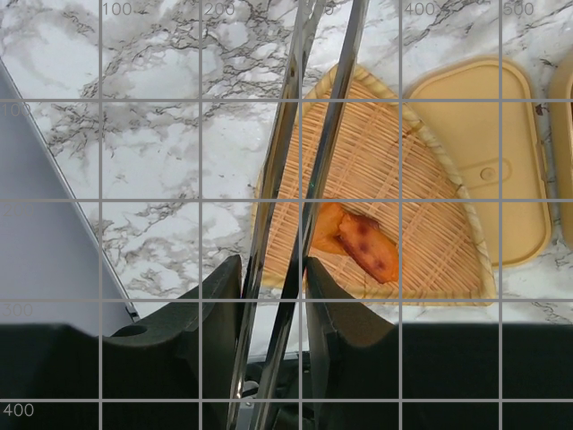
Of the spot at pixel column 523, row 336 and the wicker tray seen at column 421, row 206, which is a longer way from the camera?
the wicker tray seen at column 421, row 206
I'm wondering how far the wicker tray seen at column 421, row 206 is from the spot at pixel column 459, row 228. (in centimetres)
3.8 cm
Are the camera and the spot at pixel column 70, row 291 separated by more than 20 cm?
yes
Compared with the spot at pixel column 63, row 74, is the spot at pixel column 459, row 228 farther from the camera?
no
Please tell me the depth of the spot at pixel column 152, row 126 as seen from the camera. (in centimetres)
38.8 cm
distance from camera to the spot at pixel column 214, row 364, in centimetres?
8.0 cm
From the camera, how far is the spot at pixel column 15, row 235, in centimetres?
43.3 cm
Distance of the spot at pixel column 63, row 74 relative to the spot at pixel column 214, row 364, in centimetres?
44.6 cm
